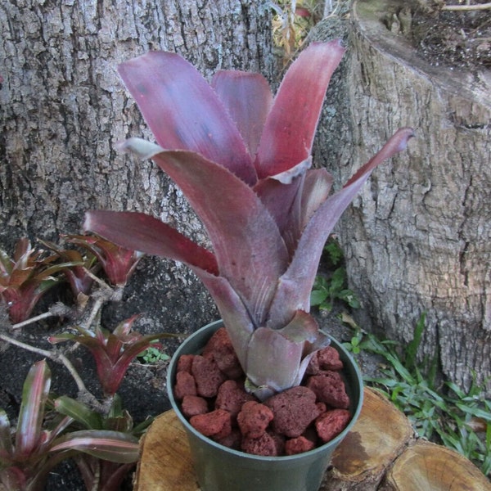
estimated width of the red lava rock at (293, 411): 4 centimeters
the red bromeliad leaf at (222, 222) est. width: 7 centimeters
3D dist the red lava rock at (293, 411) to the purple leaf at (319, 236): 15 centimeters
